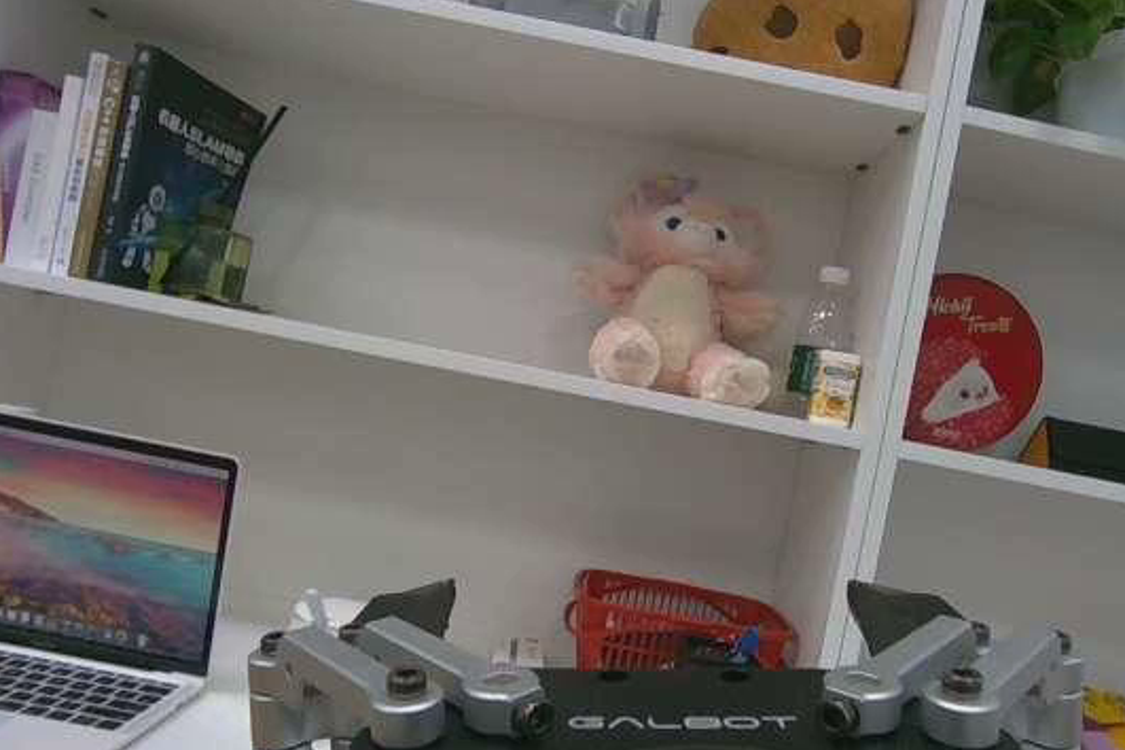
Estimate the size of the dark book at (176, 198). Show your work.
Actual size: about 22.3 cm
Edges: (162, 271), (201, 78)
Apparent size = sqrt((201 - 162)^2 + (271 - 78)^2) = 197 px
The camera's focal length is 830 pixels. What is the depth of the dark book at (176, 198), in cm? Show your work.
Depth = focal length * actual size / apparent size = 830 * 22.3 / 197 = 94.0 cm
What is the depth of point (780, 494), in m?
1.07
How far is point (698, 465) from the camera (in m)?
1.07
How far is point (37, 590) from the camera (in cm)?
72.9
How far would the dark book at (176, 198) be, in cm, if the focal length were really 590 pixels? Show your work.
Depth = focal length * actual size / apparent size = 590 * 22.3 / 197 = 66.8 cm
